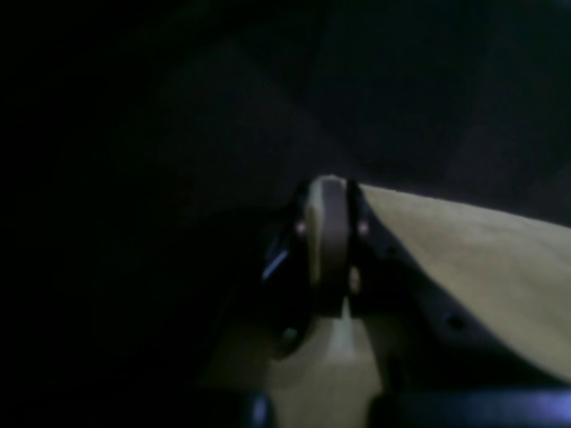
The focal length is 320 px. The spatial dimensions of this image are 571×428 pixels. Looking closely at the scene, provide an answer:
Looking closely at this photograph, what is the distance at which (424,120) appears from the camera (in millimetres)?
194

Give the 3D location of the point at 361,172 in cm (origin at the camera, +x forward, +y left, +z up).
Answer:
(18.6, -4.5, 2.5)

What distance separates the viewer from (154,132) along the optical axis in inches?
7.06

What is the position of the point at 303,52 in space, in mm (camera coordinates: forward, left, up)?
(189, -11, 94)

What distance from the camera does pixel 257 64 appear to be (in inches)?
7.32

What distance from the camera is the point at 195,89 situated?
0.18 metres

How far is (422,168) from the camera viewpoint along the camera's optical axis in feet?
0.62

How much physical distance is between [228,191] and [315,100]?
7.2cm

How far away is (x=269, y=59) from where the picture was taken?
187mm

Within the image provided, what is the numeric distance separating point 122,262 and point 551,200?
0.26 metres

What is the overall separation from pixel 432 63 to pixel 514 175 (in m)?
0.09

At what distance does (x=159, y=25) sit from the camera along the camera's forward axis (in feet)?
0.60

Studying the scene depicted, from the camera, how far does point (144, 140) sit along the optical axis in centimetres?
17.9

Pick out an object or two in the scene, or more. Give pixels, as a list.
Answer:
- shirt (533, 267)

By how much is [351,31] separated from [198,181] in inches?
5.00
